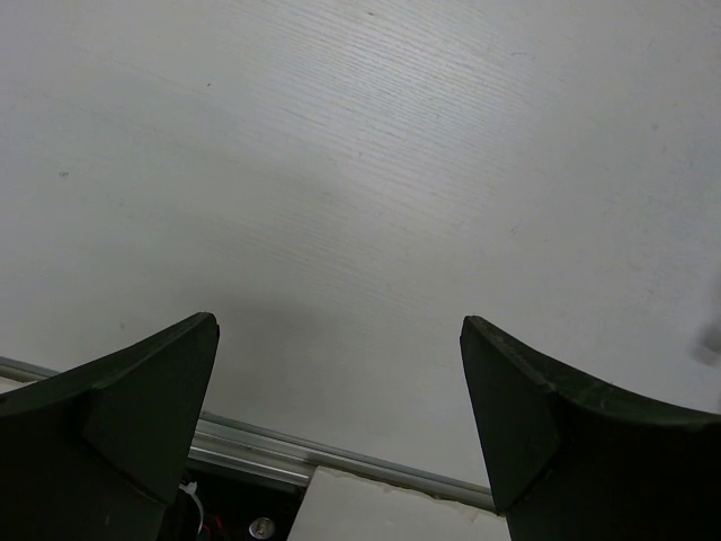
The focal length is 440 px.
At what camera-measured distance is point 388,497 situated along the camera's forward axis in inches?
13.75

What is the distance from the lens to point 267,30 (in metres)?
0.271

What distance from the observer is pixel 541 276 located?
32.6 centimetres

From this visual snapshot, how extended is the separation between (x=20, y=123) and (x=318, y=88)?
185 mm

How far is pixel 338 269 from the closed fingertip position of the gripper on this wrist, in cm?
16.1

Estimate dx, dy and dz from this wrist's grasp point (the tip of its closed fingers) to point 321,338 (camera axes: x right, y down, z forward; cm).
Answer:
(-1.7, 2.9, 17.0)

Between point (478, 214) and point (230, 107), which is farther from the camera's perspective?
point (478, 214)

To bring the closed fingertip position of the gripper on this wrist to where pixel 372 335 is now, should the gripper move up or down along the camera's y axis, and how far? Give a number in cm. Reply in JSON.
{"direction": "down", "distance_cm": 2.7}

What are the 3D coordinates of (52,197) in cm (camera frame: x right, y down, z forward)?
(-19.2, -4.9, 28.1)

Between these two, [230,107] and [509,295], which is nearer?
[230,107]

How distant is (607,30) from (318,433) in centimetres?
34.7

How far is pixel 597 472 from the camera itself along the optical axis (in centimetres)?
6.5

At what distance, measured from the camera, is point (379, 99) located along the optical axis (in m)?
0.286

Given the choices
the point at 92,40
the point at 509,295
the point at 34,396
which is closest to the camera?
the point at 34,396

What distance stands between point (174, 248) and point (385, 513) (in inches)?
10.28

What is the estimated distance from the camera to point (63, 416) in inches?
2.90

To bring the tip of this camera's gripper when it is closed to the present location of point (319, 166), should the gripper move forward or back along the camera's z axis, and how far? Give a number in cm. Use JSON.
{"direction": "forward", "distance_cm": 14.3}

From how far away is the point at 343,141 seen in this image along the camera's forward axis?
290mm

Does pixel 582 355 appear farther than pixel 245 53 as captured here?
Yes

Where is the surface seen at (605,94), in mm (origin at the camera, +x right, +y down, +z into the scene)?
(174, -124, 300)

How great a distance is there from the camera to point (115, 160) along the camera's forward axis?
27.9cm

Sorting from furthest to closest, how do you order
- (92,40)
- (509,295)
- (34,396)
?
(509,295), (92,40), (34,396)

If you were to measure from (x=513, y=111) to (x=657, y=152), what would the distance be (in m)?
0.114

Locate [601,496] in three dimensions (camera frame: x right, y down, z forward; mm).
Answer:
(37, 33, 65)

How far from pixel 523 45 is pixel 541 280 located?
16.1 cm

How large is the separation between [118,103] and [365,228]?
17.4 cm

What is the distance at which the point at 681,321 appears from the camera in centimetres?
34.6
